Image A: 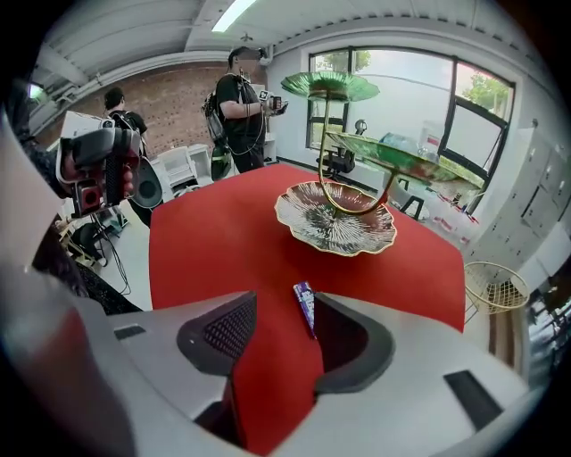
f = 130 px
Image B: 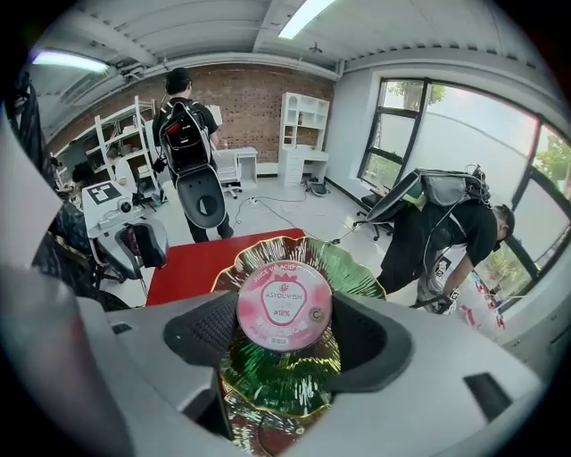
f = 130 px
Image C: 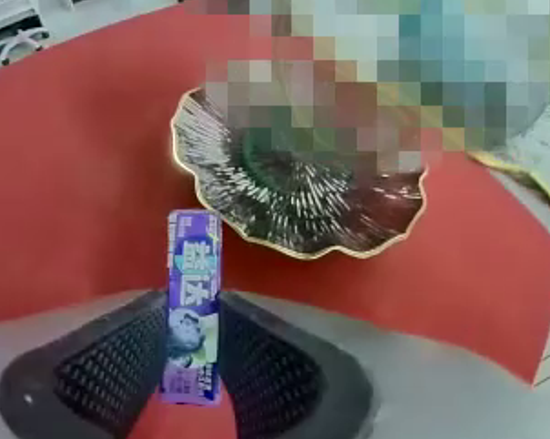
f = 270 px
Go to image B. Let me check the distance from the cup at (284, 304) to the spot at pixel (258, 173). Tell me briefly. It's about 350.8 centimeters.
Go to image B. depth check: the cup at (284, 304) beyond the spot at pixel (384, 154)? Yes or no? no
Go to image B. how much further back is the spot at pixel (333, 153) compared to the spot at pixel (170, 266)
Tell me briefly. Close to 262.0 centimeters.
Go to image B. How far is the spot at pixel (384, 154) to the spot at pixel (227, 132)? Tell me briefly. approx 325.3 centimeters
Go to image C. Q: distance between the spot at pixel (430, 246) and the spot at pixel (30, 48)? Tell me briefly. My estimate is 278.1 centimeters.
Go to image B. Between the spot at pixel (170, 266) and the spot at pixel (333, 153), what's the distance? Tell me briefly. Estimated: 366.1 centimeters.
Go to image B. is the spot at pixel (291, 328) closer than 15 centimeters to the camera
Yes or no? yes
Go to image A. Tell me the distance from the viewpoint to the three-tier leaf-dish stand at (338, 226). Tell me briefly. Maybe 26.7 centimeters.
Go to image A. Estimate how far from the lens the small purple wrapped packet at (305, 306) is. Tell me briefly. Estimated at 16.1 centimeters.
